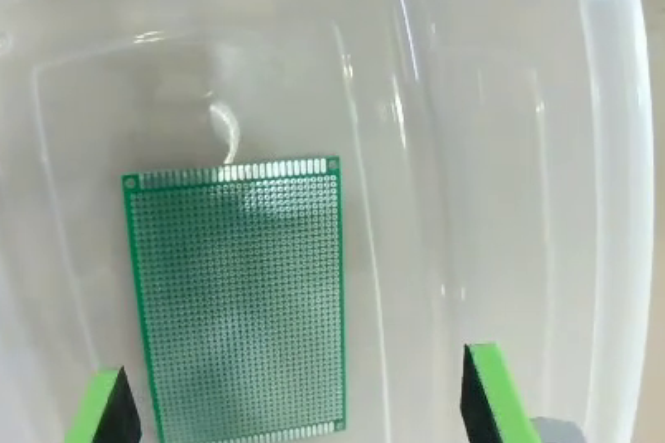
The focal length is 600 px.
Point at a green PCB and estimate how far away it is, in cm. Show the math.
Position in the image: (234, 242)
Edge pixels: (140, 316), (342, 297)
Apparent size = √((342 − 140)² + (316 − 297)²) = 203 px
True size ≈ 8.0 cm
Depth = focal length × true size ÷ apparent size = 600 × 8.0 ÷ 203 = 23.6 cm
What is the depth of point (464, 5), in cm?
19.5
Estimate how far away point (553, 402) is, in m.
0.192
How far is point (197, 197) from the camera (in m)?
0.217
